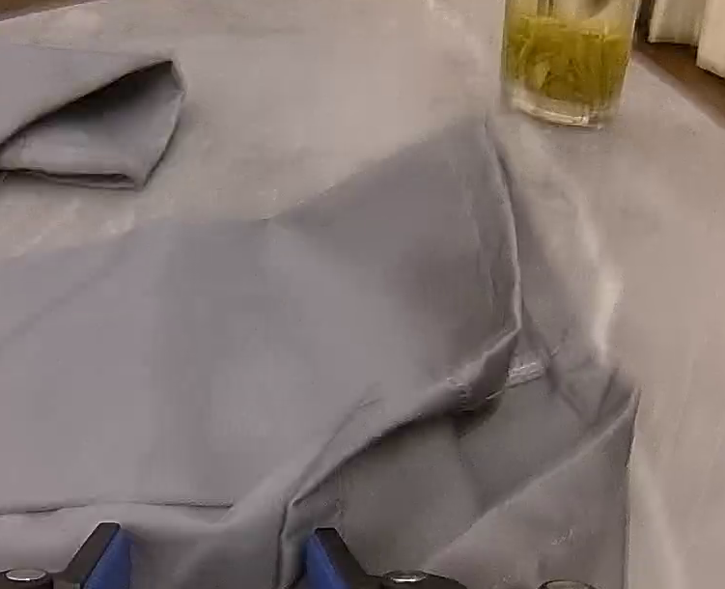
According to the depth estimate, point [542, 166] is 324 mm from the camera.
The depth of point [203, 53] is 402 mm.
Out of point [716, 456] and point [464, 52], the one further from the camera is point [464, 52].
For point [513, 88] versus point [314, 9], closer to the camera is point [513, 88].
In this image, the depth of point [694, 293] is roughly 264 mm.
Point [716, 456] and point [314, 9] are 386 mm apart.
